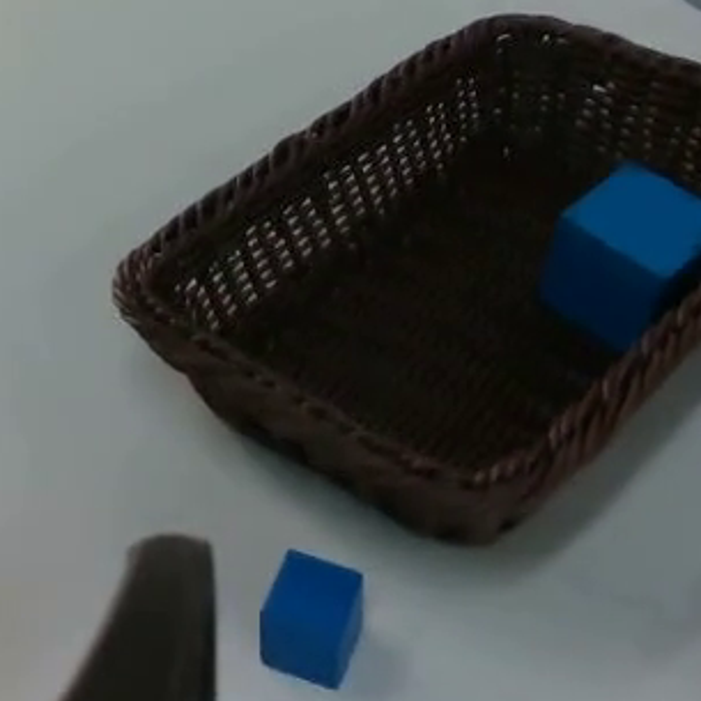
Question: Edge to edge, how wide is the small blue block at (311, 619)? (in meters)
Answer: 0.034 meters

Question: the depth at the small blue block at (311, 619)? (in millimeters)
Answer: 462 millimeters

